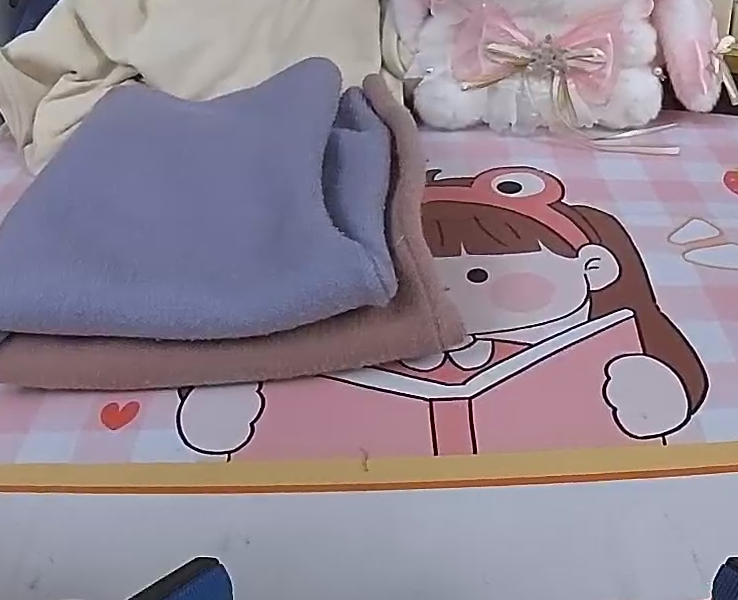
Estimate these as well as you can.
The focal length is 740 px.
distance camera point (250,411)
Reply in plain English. Point (250,411) lies at roughly 28.1 cm from the camera.
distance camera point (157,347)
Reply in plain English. Point (157,347) lies at roughly 28.1 cm from the camera.
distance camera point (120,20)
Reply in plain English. Point (120,20) lies at roughly 48.8 cm from the camera.
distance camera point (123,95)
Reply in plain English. Point (123,95) lies at roughly 43.3 cm from the camera.
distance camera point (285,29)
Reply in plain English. Point (285,29) lies at roughly 47.6 cm from the camera.
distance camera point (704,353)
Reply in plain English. Point (704,353) lies at roughly 28.4 cm from the camera.
